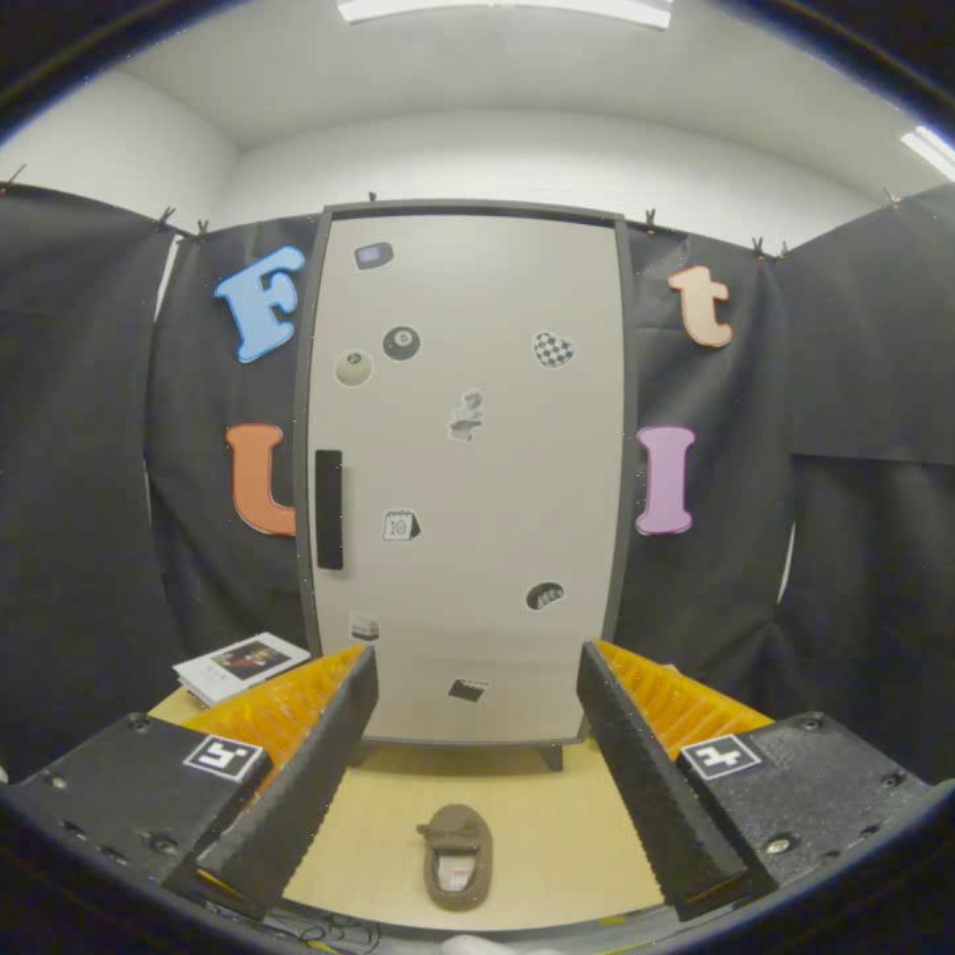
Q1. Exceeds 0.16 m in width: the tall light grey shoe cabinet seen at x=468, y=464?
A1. yes

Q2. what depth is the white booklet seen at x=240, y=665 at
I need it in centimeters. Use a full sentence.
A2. Along the camera's viewing axis, the white booklet seen at x=240, y=665 is 66.3 cm out.

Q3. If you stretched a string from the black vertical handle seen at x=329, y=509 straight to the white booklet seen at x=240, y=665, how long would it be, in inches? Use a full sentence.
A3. The white booklet seen at x=240, y=665 lies at a distance from the black vertical handle seen at x=329, y=509 of about 20.4 in.

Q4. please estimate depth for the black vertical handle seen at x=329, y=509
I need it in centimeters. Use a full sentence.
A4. The depth of the black vertical handle seen at x=329, y=509 is 44.2 cm.

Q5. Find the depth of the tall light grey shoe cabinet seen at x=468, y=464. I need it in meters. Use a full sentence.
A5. The depth of the tall light grey shoe cabinet seen at x=468, y=464 is 0.442 m.

